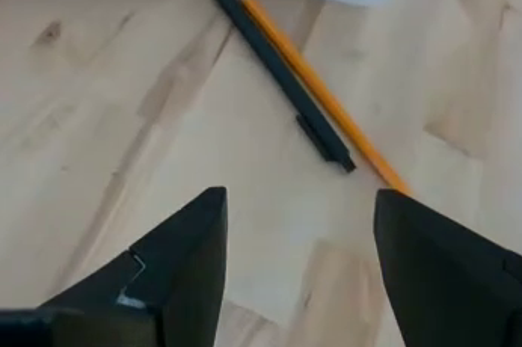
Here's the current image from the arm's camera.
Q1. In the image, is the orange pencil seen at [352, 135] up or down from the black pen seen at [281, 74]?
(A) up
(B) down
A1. (B) down

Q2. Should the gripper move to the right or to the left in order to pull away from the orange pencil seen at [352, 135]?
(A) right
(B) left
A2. (B) left

